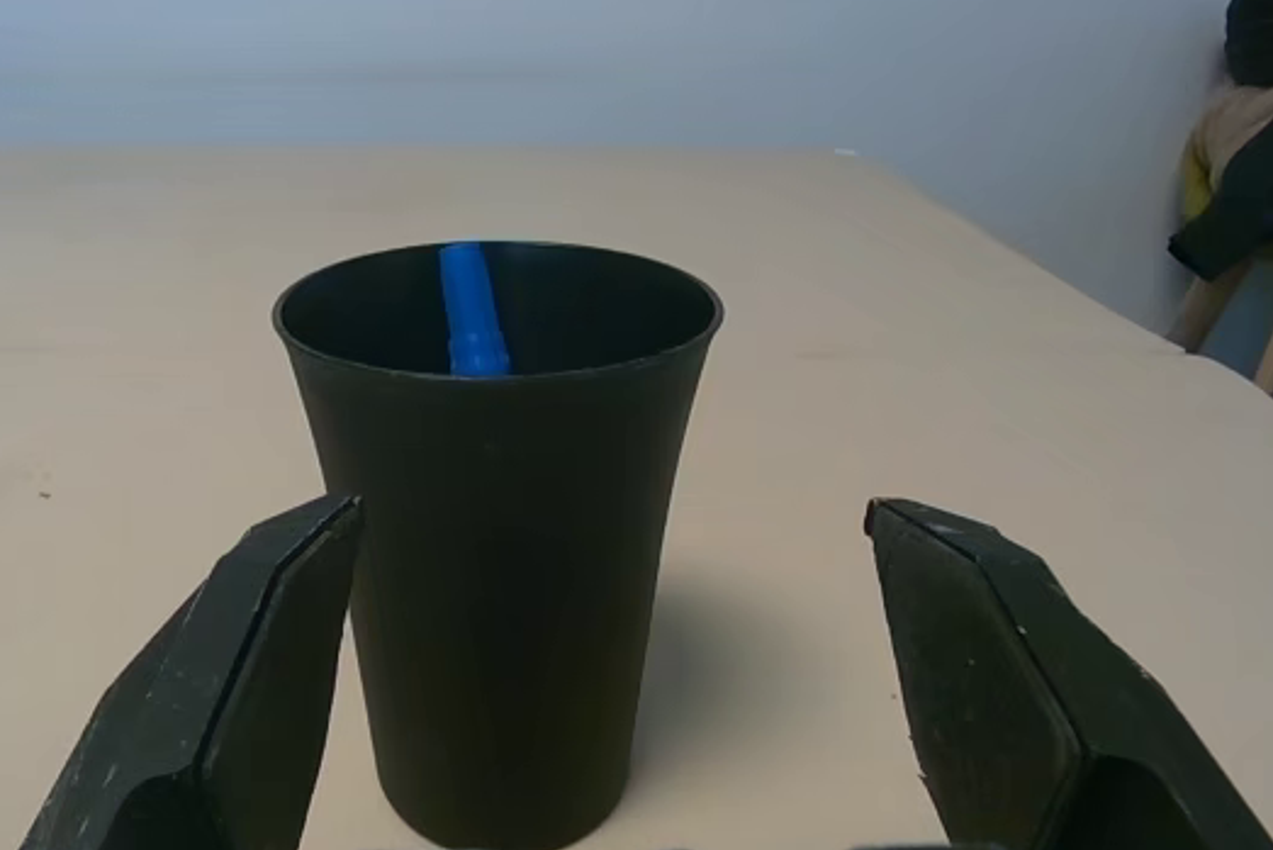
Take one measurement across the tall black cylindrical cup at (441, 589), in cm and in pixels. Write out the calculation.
Physical span ~ 12.7 cm
Opposite edges: (396, 808), (512, 245)
Span in pixels = sqrt((512 - 396)**2 + (808 - 245)**2) = 575 px
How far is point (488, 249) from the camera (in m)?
0.215
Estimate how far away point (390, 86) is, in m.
1.309
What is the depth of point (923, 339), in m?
0.495
